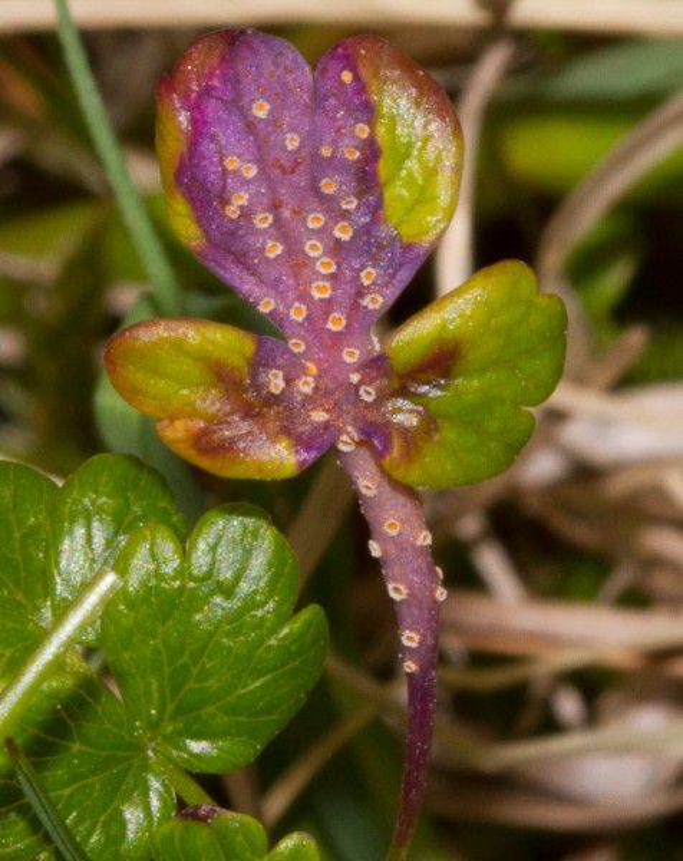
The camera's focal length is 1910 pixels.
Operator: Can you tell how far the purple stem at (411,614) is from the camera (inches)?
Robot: Approx. 2.5 inches.
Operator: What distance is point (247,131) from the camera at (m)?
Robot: Approx. 0.064 metres.
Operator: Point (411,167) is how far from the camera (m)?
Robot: Approx. 0.063 metres.
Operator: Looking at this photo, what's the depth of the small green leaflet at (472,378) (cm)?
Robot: Approx. 6.3 centimetres.
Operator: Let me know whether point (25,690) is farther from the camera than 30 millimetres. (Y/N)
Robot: Y.
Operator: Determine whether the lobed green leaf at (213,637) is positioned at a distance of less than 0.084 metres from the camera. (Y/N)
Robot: Y.
